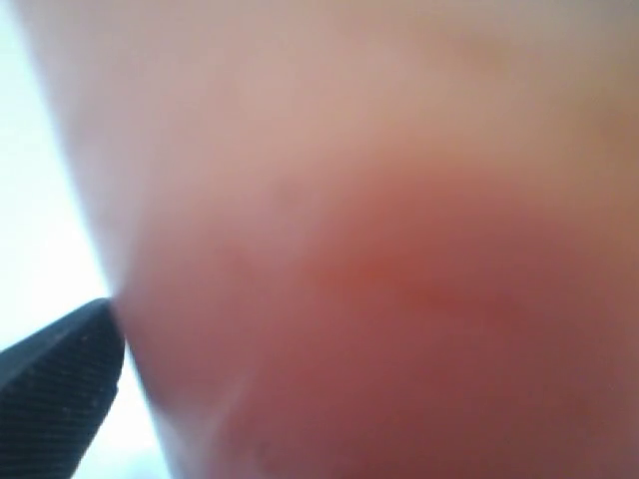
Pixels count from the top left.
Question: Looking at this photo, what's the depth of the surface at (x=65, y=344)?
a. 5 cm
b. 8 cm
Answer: b

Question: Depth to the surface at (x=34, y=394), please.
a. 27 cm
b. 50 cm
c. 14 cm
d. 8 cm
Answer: d

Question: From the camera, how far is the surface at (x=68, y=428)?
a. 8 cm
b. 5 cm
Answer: a

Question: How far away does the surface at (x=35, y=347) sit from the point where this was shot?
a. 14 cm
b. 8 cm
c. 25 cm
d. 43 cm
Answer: b

